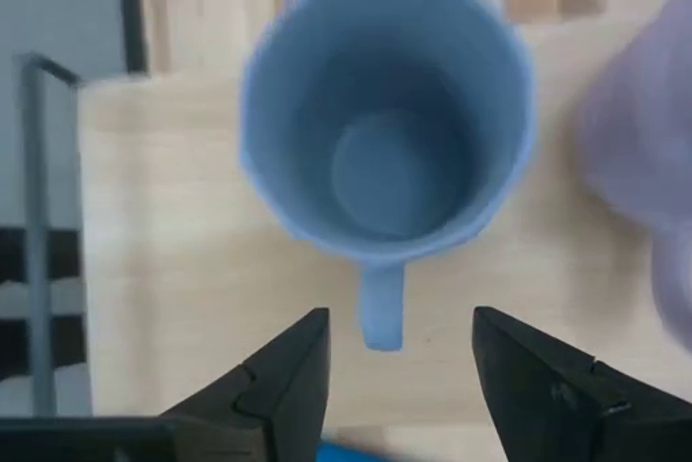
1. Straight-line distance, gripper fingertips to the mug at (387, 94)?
5.1 inches
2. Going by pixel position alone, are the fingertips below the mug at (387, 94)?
yes
